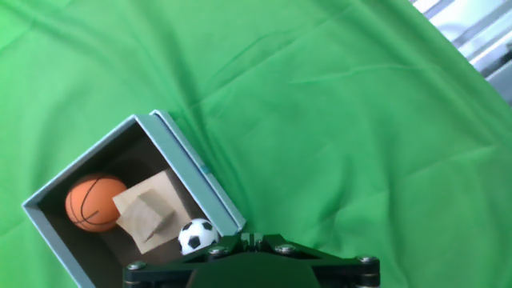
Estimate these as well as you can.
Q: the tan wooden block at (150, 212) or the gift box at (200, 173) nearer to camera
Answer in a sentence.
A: Comparing the tan wooden block at (150, 212) and the gift box at (200, 173), the smaller distance from the camera belongs to the tan wooden block.
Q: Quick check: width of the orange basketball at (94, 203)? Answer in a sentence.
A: The width across the orange basketball at (94, 203) works out to 5 centimeters.
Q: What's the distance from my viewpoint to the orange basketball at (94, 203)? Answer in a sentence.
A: In camera coordinates, the orange basketball at (94, 203) has a depth of 35 centimeters.
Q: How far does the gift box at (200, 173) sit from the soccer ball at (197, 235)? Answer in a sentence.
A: As the crow flies, the soccer ball at (197, 235) to the gift box at (200, 173) is 8 centimeters.
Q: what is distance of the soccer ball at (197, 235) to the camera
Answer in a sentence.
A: From where the picture was taken, the soccer ball at (197, 235) is about 31 centimeters away.
